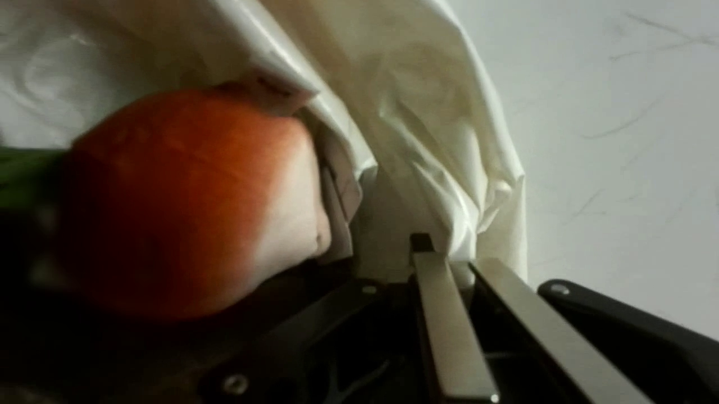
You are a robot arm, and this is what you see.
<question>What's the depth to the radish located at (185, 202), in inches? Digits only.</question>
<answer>4.3</answer>
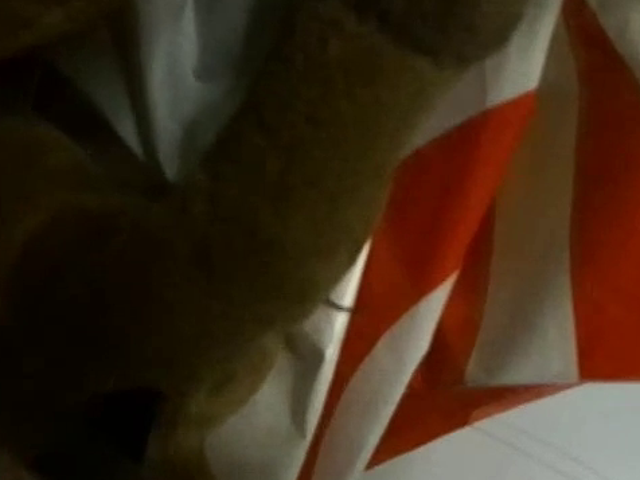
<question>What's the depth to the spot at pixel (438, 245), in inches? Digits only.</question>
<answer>6.2</answer>
